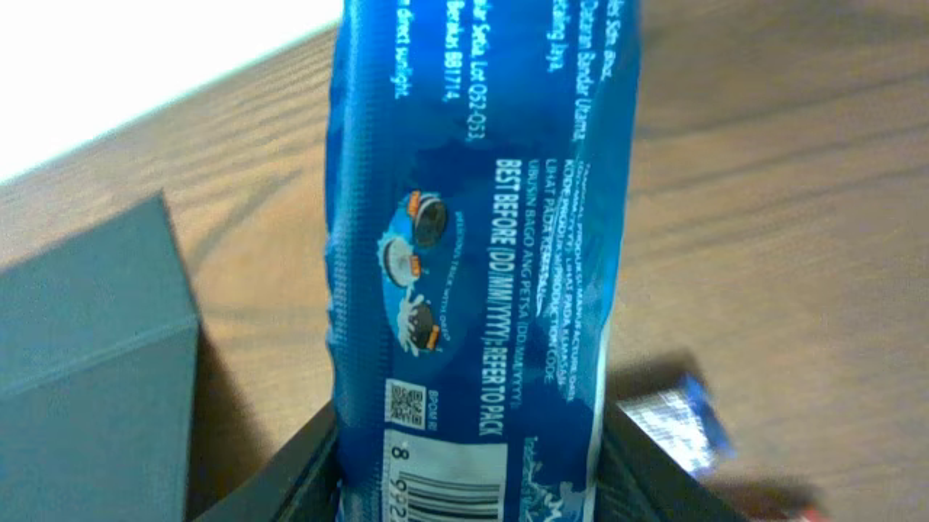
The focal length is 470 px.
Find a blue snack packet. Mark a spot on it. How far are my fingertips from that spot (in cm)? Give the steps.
Where the fingertips would meet: pixel (459, 431), depth ~ 9.5 cm
Blue snack packet: pixel (485, 86), depth ~ 5.5 cm
Forward = object depth - fingertip depth = 5.5 - 9.5 = -4.0 cm
Right of the fingertips ~ 0.3 cm
Down from the fingertips ~ -5.5 cm
Straight-line distance = sqrt(forward**2 + right**2 + down**2) = sqrt((-4.0)**2 + 0.3**2 + (-5.5)**2) = 6.8 cm
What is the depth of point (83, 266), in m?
0.285
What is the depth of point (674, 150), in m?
0.201
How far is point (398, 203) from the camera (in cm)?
5.9
